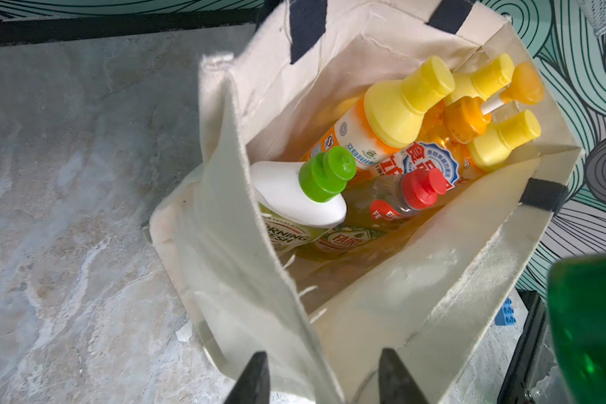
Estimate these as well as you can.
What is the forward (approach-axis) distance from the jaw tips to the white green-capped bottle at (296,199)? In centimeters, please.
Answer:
Roughly 13.4 cm
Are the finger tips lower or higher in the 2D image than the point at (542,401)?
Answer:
Higher
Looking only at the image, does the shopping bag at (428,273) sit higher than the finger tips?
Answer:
Yes
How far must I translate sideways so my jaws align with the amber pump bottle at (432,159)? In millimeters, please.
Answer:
Right: 95 mm
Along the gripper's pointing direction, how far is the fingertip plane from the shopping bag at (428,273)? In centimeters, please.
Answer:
Roughly 8.6 cm
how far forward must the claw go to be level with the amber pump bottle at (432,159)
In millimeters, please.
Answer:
Roughly 172 mm
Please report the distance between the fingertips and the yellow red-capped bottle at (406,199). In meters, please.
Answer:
Roughly 0.162 m
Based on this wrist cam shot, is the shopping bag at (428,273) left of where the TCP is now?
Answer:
No
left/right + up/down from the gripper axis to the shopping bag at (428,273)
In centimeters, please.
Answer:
Right: 7.0 cm and down: 3.9 cm
